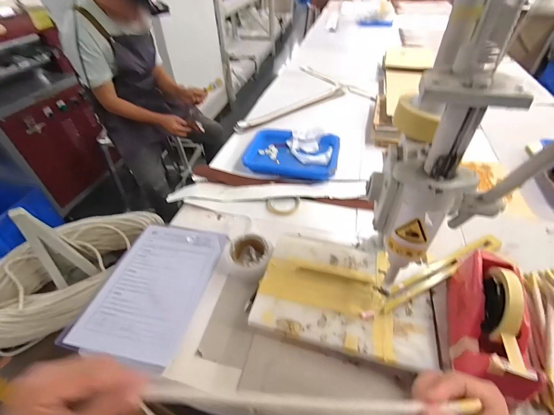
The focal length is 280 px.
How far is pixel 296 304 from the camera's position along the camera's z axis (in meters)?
0.490

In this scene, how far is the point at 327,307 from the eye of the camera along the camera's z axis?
0.484m

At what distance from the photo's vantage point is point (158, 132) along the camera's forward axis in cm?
122.7

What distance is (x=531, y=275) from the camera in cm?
44.8

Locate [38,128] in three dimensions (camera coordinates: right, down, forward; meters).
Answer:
(-1.146, -0.377, 1.348)

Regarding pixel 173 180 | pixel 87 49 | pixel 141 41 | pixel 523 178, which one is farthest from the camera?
pixel 173 180

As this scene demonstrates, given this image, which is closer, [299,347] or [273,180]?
[299,347]

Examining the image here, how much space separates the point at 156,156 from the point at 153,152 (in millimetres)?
26

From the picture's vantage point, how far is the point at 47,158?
1.458 m

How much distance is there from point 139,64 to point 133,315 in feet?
3.607

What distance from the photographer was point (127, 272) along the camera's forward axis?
599mm

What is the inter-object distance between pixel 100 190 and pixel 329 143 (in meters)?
1.375

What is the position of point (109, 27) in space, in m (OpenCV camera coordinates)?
(-0.646, -0.693, 1.081)

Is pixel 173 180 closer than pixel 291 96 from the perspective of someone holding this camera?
No

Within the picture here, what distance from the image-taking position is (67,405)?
0.231 meters

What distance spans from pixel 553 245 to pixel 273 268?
58.5 cm

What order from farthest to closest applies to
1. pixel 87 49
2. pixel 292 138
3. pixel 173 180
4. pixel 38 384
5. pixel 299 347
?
pixel 173 180
pixel 87 49
pixel 292 138
pixel 299 347
pixel 38 384

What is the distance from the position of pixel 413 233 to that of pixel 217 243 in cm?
43.8

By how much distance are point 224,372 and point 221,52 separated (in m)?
2.282

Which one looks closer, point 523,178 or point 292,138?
point 523,178

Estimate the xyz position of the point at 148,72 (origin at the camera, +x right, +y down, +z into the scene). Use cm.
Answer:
(-57.2, -60.1, 124.9)

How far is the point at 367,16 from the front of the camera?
194.0 centimetres

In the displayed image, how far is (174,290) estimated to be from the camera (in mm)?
579
